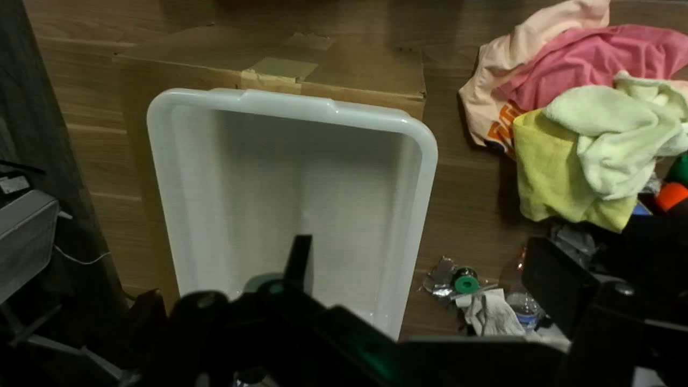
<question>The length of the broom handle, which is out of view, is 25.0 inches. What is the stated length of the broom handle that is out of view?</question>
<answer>The stated length of the broom handle is 25.0 inches.</answer>
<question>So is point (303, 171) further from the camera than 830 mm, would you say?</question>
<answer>nope</answer>
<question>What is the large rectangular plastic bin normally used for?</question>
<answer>It is normally used for holding, storing or carrying items.</answer>
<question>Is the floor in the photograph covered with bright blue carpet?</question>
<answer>No, the floor is not carpeted in blue; it has a brown, wood-like surface.</answer>
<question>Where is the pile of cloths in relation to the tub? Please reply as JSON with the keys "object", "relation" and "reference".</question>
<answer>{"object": "pile of cloths", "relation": "next to", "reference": "tub"}</answer>
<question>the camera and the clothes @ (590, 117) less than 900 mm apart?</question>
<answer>yep</answer>
